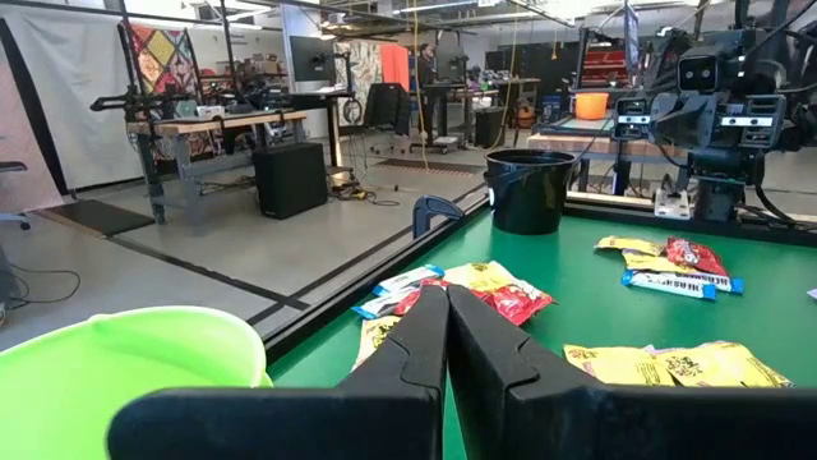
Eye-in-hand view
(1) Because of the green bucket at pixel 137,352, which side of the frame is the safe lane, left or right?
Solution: right
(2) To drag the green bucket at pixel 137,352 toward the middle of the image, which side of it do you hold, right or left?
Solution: right
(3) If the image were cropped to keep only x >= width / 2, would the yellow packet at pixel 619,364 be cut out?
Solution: no
